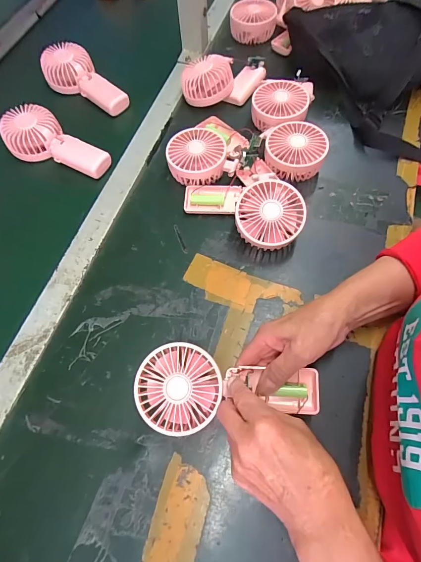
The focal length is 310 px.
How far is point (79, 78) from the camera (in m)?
0.530
